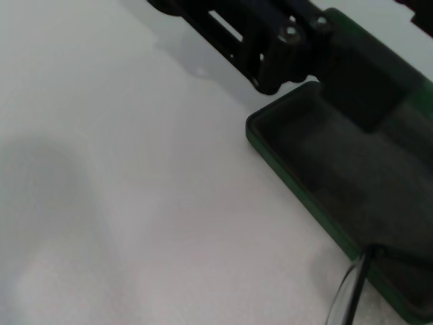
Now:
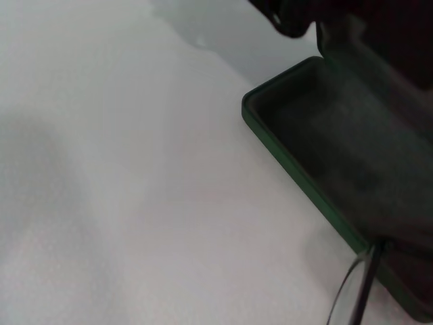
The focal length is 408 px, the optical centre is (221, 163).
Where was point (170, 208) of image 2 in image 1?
[181, 221]
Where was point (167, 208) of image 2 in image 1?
[178, 222]
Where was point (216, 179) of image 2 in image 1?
[223, 194]
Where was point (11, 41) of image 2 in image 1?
[34, 70]
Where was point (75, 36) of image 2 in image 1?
[93, 65]
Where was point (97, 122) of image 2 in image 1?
[114, 143]
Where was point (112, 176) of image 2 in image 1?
[128, 192]
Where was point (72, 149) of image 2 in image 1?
[91, 168]
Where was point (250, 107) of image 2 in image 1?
[254, 127]
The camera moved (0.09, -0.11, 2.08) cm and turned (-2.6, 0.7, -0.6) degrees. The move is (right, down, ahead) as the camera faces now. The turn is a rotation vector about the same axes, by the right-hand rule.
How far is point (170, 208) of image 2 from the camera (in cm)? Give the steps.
In image 1: (181, 221)
Lens distortion: small
Corrected for the turn = (181, 221) rotated by (2.6, -0.7, 0.6) degrees = (176, 202)
Shift in x = 176 − 170 = 6 px, too small to triangulate
Depth by eye ≈ 22.6 cm
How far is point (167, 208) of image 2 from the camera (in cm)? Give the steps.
In image 1: (178, 222)
Lens distortion: small
Corrected for the turn = (178, 222) rotated by (2.6, -0.7, 0.6) degrees = (173, 203)
Shift in x = 173 − 167 = 6 px, too small to triangulate
Depth by eye ≈ 22.6 cm
